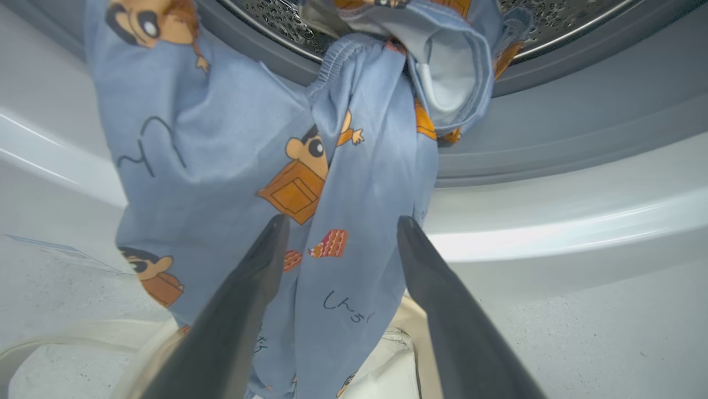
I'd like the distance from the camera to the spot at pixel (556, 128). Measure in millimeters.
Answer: around 139mm
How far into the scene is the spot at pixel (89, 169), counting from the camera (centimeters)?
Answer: around 16.2cm
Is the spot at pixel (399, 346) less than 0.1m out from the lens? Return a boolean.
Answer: false
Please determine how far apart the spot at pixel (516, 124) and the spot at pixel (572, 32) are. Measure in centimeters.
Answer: around 5.9cm
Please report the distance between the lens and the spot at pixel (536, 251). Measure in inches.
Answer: around 8.0in
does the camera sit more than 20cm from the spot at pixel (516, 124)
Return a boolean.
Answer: false
